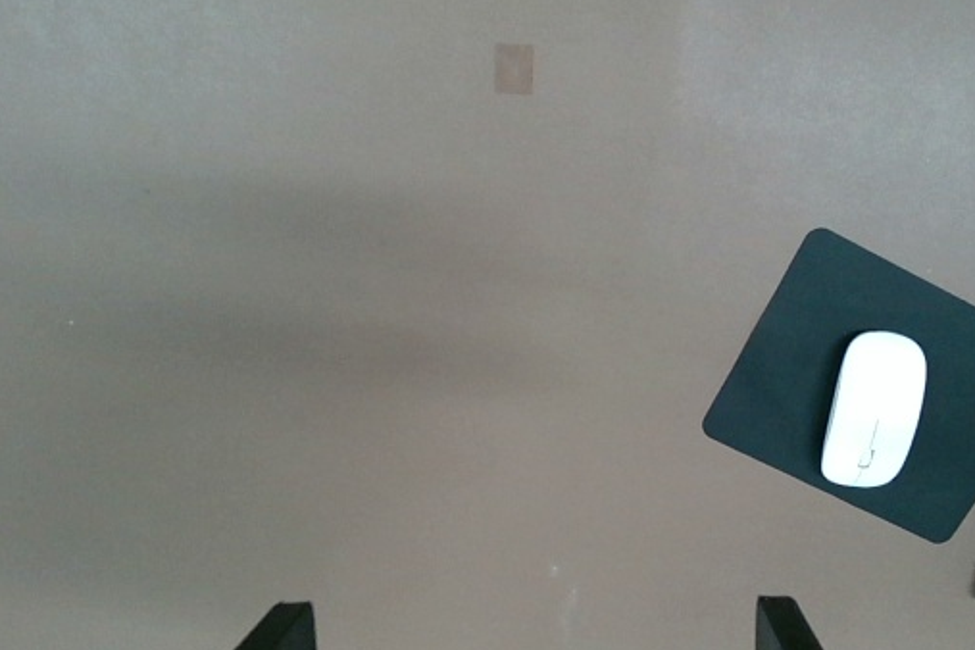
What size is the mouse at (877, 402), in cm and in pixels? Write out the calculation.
Physical size ≈ 11.1 cm
Edges: (858, 487), (893, 333)
Size in pixels = √((893 - 858)² + (487 - 333)²) = 158 px
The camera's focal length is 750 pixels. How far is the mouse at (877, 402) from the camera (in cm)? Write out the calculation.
Distance = focal length × physical size / size in pixels = 750 × 11.1 / 158 = 52.7 cm
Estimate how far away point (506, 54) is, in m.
0.463
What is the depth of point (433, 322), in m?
0.506
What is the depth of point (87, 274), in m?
0.500
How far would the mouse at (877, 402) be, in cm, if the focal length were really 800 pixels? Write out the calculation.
Distance = focal length × physical size / size in pixels = 800 × 11.1 / 158 = 56.2 cm
